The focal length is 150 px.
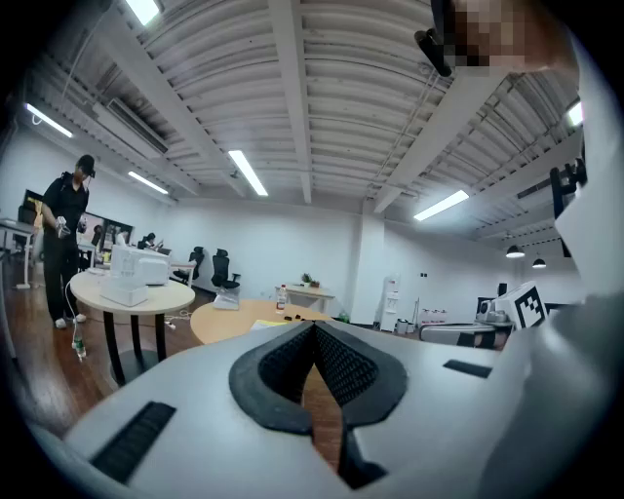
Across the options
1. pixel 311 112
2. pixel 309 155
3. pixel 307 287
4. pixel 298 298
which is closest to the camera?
pixel 311 112

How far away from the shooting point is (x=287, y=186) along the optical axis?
11.258 ft

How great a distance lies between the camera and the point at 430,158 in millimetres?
1310

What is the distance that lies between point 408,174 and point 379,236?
5.344 ft

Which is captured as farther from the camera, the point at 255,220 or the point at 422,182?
the point at 255,220

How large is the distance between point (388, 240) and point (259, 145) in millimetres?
3382

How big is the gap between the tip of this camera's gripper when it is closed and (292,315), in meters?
1.095

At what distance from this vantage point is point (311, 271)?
330.8 centimetres

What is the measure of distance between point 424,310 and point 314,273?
2900 mm

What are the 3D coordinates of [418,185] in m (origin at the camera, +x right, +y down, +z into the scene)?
(2.087, -1.238, 2.381)

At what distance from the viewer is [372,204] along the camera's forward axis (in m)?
3.303

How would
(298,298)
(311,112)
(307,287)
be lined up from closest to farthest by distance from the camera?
(311,112), (307,287), (298,298)

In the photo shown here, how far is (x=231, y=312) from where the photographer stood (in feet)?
2.927

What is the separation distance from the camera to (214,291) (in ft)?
10.751

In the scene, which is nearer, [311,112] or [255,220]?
[311,112]

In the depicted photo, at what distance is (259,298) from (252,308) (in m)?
2.408

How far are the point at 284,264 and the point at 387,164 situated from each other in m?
2.891

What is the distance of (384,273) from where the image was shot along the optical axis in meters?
3.241

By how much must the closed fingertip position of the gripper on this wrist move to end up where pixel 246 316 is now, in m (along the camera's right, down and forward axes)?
(-0.451, 0.402, 0.777)

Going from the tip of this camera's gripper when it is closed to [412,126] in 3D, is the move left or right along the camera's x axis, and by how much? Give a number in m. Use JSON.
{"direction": "right", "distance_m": 1.258}

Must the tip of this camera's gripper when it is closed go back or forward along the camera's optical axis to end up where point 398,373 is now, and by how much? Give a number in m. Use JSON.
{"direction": "back", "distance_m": 0.066}

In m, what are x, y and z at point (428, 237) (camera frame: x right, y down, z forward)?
(3.083, -0.302, 3.299)

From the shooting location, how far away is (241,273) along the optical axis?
3.325 metres

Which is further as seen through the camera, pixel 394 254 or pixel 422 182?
pixel 394 254

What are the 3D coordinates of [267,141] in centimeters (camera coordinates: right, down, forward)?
(-72.6, -174.7, 203.3)

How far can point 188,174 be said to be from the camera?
9.858 ft

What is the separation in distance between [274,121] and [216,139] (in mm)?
1186
